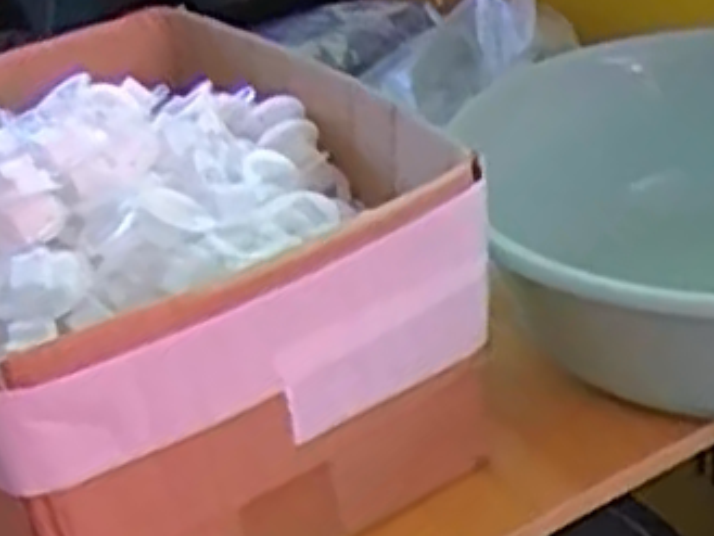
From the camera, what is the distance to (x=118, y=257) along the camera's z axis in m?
0.56

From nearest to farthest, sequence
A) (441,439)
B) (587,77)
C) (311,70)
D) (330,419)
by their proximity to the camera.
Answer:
1. (330,419)
2. (441,439)
3. (311,70)
4. (587,77)

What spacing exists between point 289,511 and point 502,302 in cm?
15.2

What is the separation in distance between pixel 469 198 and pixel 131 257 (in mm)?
141

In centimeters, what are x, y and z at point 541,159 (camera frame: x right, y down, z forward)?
(10.4, -6.1, 75.9)

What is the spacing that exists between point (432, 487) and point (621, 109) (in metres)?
0.28

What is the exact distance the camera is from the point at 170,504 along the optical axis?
1.663 ft

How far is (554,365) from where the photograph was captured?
2.153ft

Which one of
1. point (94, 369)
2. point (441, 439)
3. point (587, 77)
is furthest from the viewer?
point (587, 77)

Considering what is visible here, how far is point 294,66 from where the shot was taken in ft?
2.18

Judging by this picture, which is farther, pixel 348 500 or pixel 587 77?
pixel 587 77

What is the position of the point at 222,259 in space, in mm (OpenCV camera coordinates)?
(-56, -4, 564)

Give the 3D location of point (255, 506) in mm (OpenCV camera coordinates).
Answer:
(-40, 93, 529)

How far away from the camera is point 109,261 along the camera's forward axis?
1.830 ft

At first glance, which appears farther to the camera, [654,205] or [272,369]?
[654,205]

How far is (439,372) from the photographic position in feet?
1.85

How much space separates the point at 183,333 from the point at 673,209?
0.35 metres

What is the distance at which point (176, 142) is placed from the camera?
2.061ft

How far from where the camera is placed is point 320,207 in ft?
2.01

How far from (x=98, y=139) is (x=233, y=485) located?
172mm

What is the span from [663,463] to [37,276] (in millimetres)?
285

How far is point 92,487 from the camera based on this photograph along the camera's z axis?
0.49 metres
